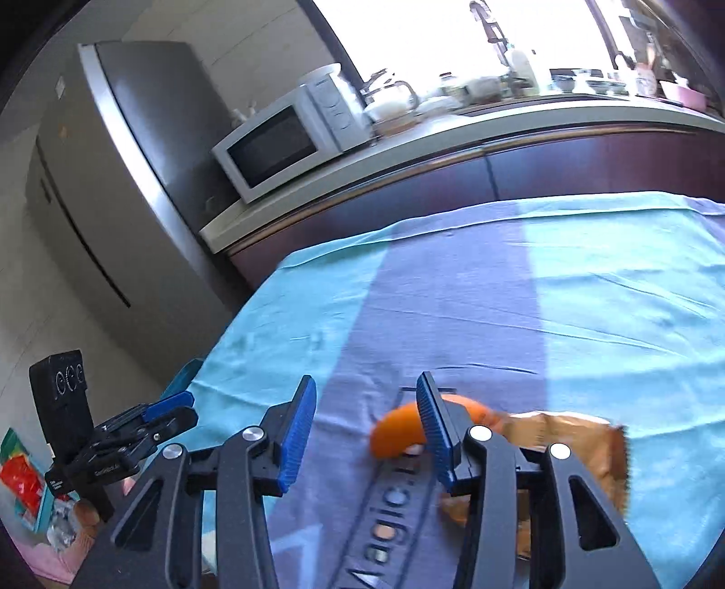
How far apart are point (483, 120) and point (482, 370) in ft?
1.738

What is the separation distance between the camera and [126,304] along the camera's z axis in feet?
2.614

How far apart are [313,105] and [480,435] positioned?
0.817 m

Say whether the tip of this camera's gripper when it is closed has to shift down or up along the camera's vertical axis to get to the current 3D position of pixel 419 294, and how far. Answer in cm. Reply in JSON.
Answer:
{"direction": "up", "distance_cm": 5.6}

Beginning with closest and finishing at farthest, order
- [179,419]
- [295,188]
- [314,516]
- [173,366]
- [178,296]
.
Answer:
[314,516] → [179,419] → [295,188] → [178,296] → [173,366]

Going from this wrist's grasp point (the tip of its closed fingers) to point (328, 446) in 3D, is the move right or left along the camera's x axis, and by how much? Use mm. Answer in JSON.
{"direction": "left", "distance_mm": 27}

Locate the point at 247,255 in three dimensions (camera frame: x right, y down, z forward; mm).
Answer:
(-330, -165, 720)

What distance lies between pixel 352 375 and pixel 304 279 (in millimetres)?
208

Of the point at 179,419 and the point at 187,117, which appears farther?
the point at 187,117

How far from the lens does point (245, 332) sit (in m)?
0.354

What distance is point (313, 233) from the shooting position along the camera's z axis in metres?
0.656

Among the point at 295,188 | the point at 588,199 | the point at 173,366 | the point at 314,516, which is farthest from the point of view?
the point at 173,366

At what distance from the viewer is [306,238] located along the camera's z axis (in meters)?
0.668

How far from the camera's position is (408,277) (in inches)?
11.31

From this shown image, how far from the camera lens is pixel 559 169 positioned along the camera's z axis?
0.451m

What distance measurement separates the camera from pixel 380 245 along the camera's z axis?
0.361m

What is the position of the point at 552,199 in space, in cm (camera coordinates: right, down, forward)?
(22.7, -14.0, 26.0)

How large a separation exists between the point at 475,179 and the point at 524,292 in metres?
0.431

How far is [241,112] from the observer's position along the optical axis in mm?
769

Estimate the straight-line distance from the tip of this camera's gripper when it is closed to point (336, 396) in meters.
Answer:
0.092

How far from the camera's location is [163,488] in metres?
0.047

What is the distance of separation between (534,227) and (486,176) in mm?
338

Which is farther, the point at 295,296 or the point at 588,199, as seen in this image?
the point at 295,296

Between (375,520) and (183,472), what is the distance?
0.390ft

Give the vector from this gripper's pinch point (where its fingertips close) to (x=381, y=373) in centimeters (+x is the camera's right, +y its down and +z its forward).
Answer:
(1.1, 0.9, 8.3)

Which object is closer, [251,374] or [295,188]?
[251,374]

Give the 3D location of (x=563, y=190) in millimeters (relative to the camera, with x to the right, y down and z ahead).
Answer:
(463, -290, 479)
